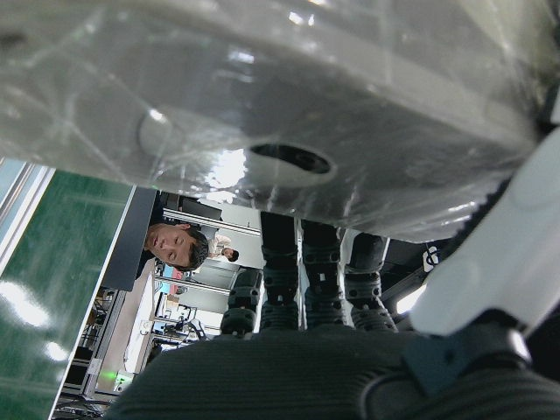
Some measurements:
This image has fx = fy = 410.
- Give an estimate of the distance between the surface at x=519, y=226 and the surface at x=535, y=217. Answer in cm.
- 0.3 centimeters.
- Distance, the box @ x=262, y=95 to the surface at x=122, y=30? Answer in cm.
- 2.9 centimeters.
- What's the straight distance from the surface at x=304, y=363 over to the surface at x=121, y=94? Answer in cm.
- 7.3 centimeters.
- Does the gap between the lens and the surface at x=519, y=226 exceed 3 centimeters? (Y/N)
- Y.
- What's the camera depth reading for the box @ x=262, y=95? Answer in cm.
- 8.7 centimeters.
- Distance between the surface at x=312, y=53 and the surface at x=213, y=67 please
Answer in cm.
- 2.0 centimeters.
